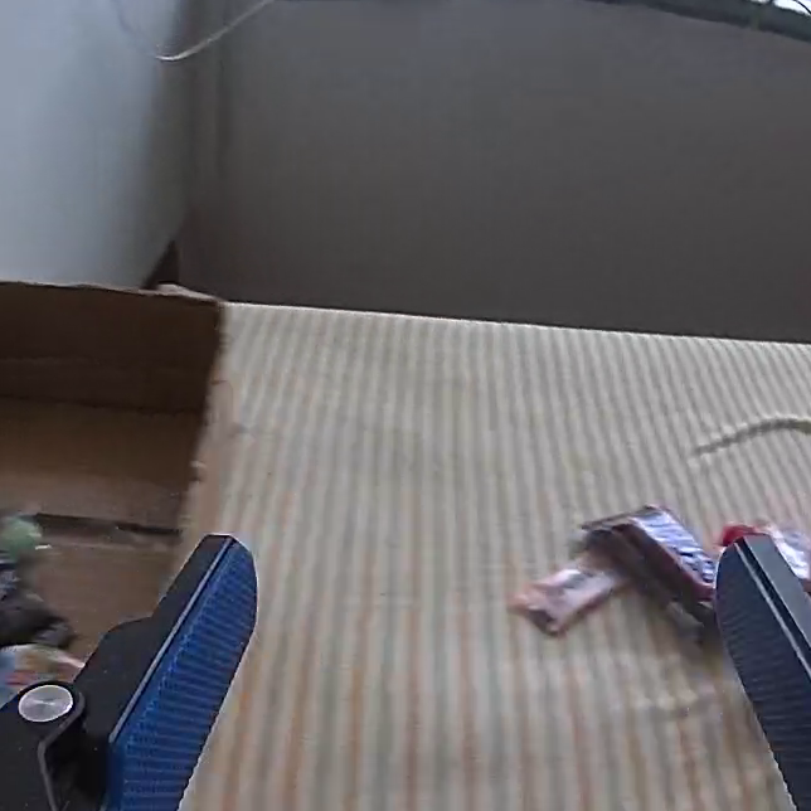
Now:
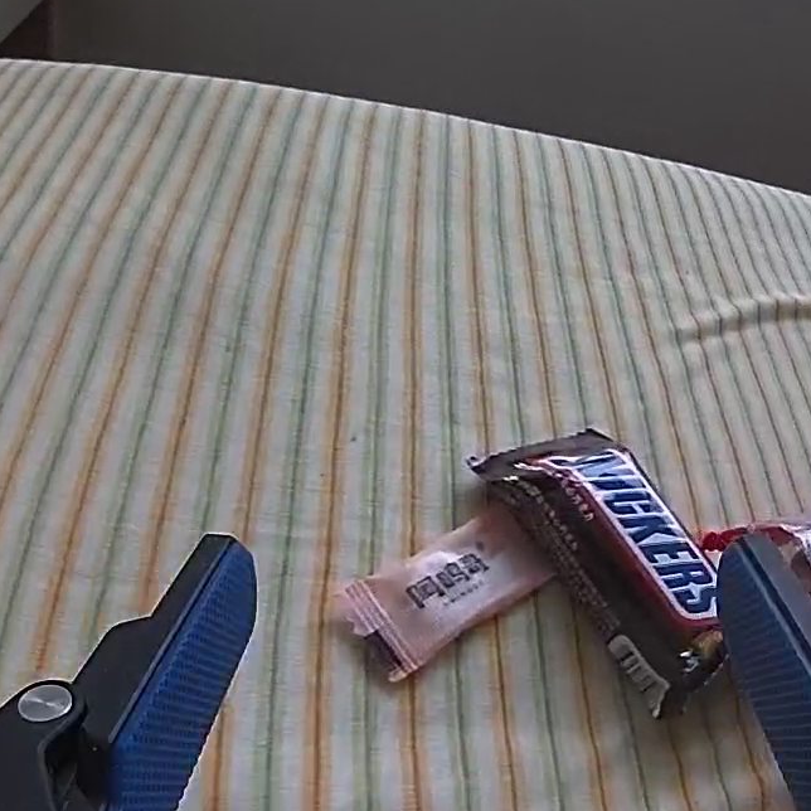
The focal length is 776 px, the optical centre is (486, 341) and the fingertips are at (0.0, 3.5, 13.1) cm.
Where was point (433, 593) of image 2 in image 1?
[568, 588]
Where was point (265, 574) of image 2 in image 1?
[475, 588]
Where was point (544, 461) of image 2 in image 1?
[622, 520]
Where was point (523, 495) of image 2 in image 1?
[611, 538]
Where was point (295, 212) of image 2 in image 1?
[454, 397]
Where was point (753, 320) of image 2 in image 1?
[748, 435]
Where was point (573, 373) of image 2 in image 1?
[634, 476]
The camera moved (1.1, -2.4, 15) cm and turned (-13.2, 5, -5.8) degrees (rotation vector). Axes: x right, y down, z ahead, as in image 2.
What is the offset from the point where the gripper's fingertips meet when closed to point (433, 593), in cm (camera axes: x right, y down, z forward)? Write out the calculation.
Match in image 1: (568, 588)
Lens distortion: small
Without the rotation = (568, 588) rotated by (13.2, -5, 5.8) degrees = (482, 404)
Disparity in y = 404 − 593 = -189 px
Pixels from centre = 404 − 341 = 63 px
Depth = (focal length × move down − pixels from centre × move ahead) ÷ disparity = (776 × (-2.4) − 63 × 15) ÷ (-189) = (-1862.4 − 945) ÷ (-189) = -2807.4 ÷ (-189) = 14.9 cm
Right of the camera ≈ -1.1 cm
Down from the camera ≈ 5.0 cm
From the fingertips = (right, down, depth) − fingertips = (-1.1, 5.0, 14.9) − (0.0, 3.5, 13.1) = (-1.1, 1.5, 1.8) cm
Between the fingers? no
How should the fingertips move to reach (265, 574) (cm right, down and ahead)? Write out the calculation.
Match in image 1: (475, 588)
Lens distortion: large, but it has little effect on this depth
Without the rotation = (475, 588) rotated by (13.2, -5, 5.8) degrees = (394, 397)
Disparity in y = 397 − 574 = -177 px
Pixels from centre = 397 − 341 = 56 px
Depth = (focal length × move down − pixels from centre × move ahead) ÷ disparity = (776 × (-2.4) − 56 × 15) ÷ (-177) = (-1862.4 − 840) ÷ (-177) = -2702.4 ÷ (-177) = 15.3 cm
Right of the camera ≈ -4.7 cm
Down from the camera ≈ 4.9 cm
From the fingertips = (right, down, depth) − fingertips = (-4.7, 4.9, 15.3) − (0.0, 3.5, 13.1) = (-4.7, 1.4, 2.2) cm
Between the fingers? no
